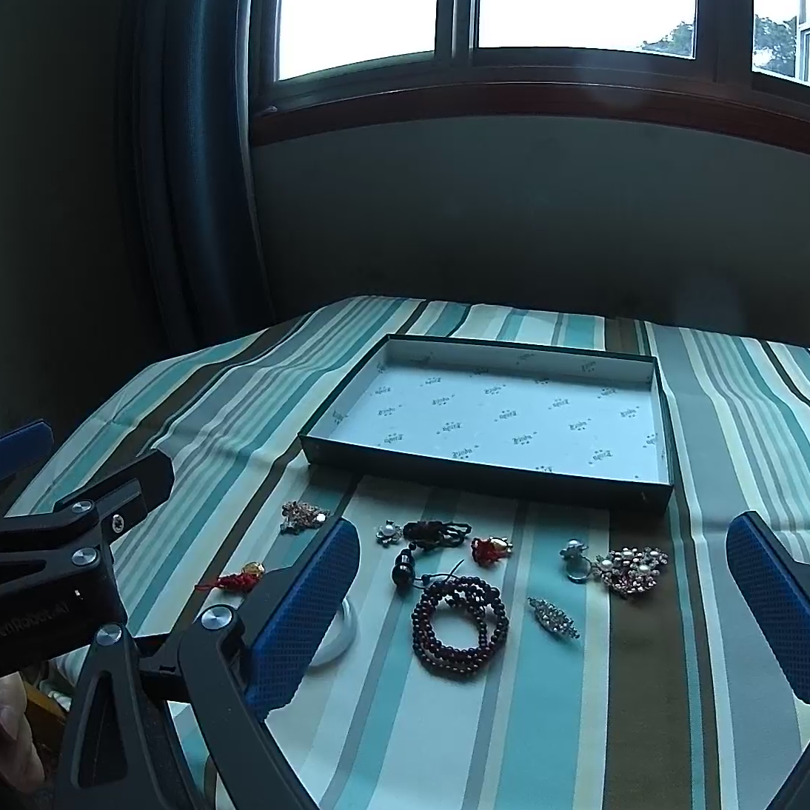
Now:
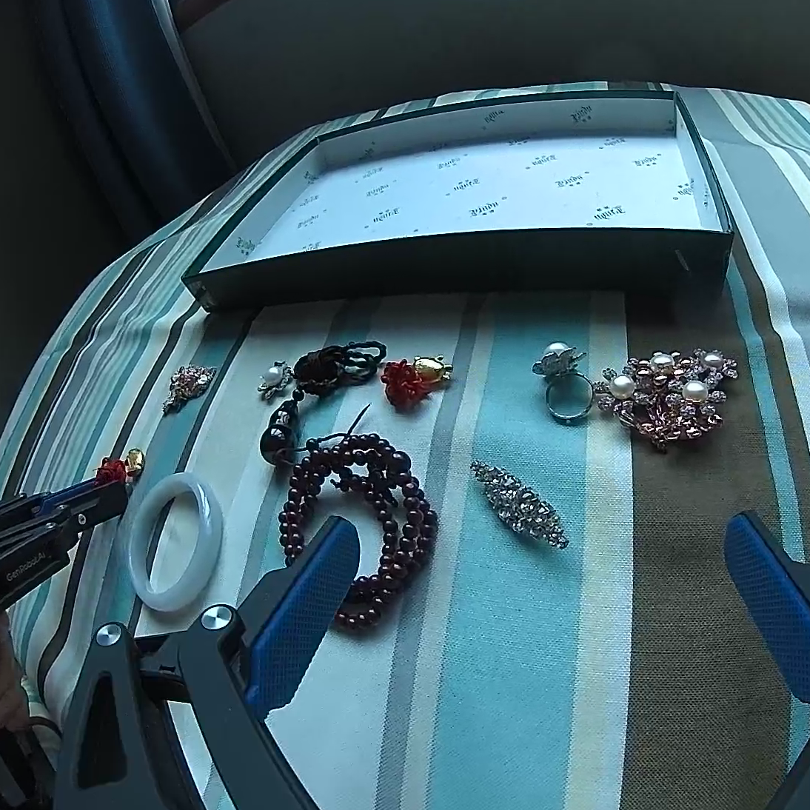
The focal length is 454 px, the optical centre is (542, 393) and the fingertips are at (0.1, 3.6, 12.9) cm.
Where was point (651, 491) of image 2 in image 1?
[619, 616]
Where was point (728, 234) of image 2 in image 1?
[670, 486]
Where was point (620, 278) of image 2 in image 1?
[607, 502]
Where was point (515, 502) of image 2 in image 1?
[552, 616]
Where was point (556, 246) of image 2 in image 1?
[575, 485]
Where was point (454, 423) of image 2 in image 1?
[515, 576]
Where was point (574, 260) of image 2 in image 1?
[584, 493]
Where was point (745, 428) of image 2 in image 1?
[669, 589]
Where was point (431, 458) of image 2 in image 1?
[503, 593]
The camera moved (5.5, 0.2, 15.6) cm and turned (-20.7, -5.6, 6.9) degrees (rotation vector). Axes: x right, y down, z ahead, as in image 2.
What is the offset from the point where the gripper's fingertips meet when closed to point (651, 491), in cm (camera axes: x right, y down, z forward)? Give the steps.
In image 1: (619, 616)
Lens distortion: too large to triangulate
Depth ~ 14.7 cm
Right of the camera ~ 3.7 cm
Down from the camera ~ 3.3 cm
Offset = (right, down, depth) - fingertips = (3.7, 3.3, 14.7) - (0.1, 3.6, 12.9) = (3.6, -0.3, 1.8) cm
Would the fingertips close on that exact spot? no
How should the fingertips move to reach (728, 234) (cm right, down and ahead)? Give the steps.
In image 1: (670, 486)
Lens distortion: too large to triangulate
Depth ~ 17.0 cm
Right of the camera ~ 7.8 cm
Down from the camera ~ -6.7 cm
Offset = (right, down, depth) - fingertips = (7.8, -6.7, 17.0) - (0.1, 3.6, 12.9) = (7.7, -10.3, 4.1) cm
Would the fingertips close on that exact spot? no
